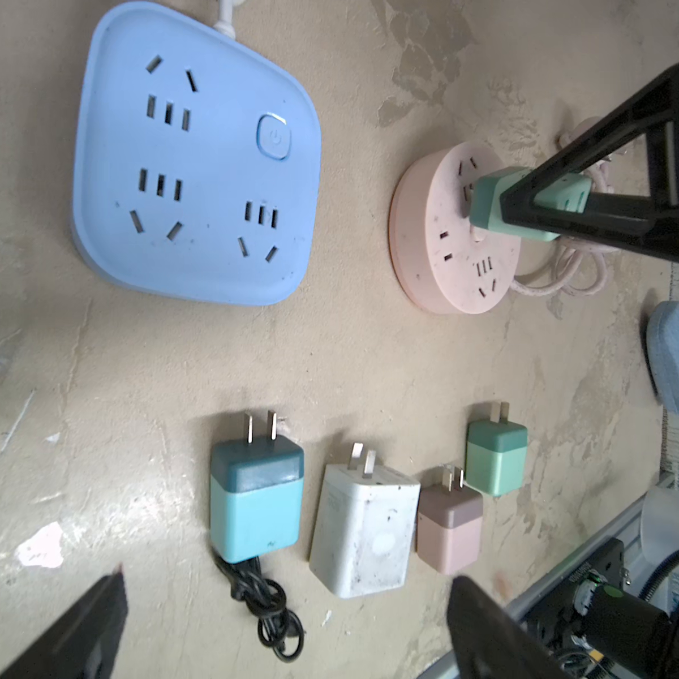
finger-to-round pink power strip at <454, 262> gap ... 7.6 inches
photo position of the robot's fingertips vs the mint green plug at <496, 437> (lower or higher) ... Lower
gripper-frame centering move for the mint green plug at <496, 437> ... Right 6.0 inches / down 4.2 inches
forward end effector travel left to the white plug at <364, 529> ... 2.9 inches
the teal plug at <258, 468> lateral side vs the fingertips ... Left
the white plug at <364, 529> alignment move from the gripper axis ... Right 1.5 inches / down 3.7 inches
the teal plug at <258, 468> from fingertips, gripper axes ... Left 0.6 inches / down 1.7 inches / forward 2.6 inches
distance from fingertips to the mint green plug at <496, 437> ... 9.5 inches
